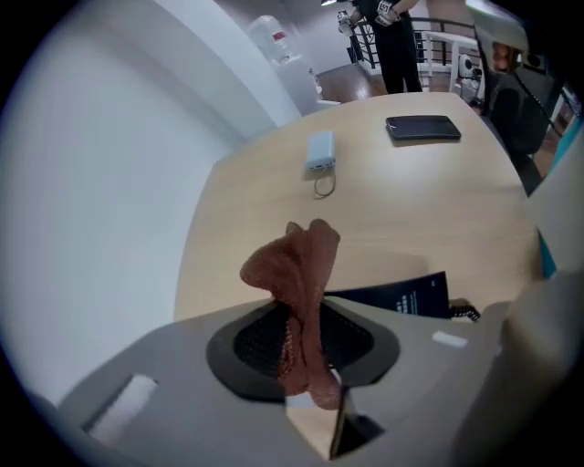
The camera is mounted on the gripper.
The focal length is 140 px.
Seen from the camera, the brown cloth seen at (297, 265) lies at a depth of 10cm.
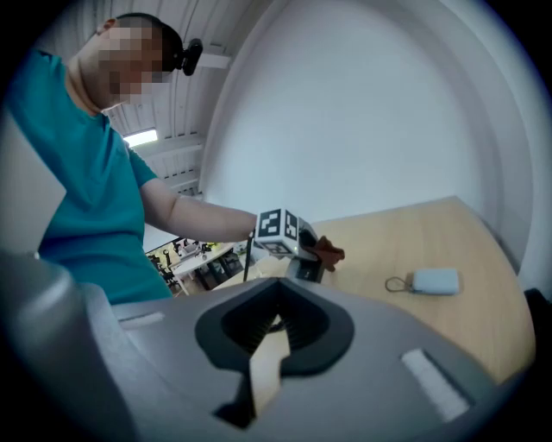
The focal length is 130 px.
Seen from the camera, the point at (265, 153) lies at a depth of 120cm.
